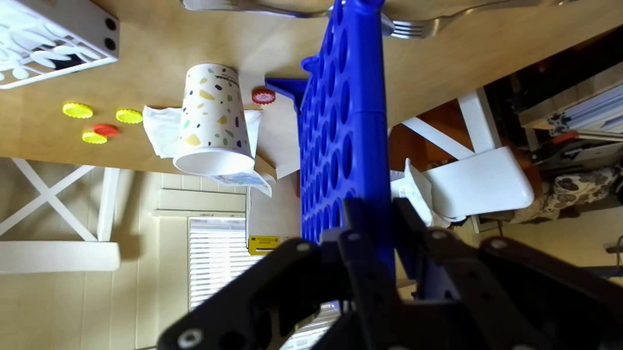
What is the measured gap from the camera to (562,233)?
3085mm

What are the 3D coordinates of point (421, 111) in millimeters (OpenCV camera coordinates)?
(172, -105, 569)

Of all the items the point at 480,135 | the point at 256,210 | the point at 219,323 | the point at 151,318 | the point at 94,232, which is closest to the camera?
the point at 219,323

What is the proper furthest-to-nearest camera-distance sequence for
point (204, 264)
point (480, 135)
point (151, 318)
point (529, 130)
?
point (204, 264)
point (151, 318)
point (529, 130)
point (480, 135)

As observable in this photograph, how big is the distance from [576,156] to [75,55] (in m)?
2.536

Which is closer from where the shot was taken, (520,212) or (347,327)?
(347,327)

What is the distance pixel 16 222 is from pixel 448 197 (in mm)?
1205

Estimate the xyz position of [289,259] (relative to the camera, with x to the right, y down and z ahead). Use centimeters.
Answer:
(-0.8, 2.6, 11.2)

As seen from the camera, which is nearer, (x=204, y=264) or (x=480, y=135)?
(x=480, y=135)

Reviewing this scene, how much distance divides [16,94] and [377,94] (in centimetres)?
46.5

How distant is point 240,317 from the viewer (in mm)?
88

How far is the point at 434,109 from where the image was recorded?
66.6 centimetres

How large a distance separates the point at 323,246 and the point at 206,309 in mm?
50

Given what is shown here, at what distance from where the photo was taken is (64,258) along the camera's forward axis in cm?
112.2

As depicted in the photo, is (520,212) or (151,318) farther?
(520,212)

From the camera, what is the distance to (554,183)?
2.618 metres

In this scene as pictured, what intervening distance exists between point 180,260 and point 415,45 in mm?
1367

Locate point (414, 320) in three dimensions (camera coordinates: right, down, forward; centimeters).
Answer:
(2.3, 3.3, 8.3)

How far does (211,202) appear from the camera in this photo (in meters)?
1.602

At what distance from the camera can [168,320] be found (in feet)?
4.594

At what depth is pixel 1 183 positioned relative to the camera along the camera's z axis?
1.104 meters

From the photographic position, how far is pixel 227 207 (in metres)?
1.643

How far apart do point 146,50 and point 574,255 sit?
11.820 feet
